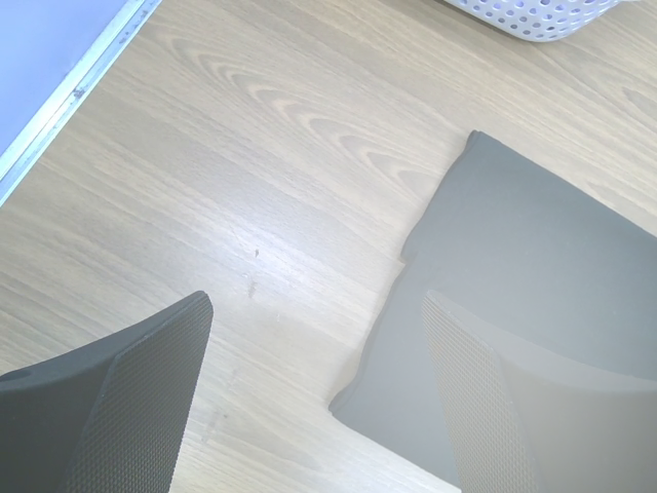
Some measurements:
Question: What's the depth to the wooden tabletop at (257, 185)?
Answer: 292 mm

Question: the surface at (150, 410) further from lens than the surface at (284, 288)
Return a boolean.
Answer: False

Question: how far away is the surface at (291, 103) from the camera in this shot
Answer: 304 mm

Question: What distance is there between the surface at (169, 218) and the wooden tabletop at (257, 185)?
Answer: 66 mm

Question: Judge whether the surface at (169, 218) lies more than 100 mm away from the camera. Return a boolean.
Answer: True

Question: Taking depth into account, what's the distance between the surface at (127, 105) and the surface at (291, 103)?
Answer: 118 mm

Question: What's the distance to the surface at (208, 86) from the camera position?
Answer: 297 mm

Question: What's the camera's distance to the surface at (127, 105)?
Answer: 288 mm

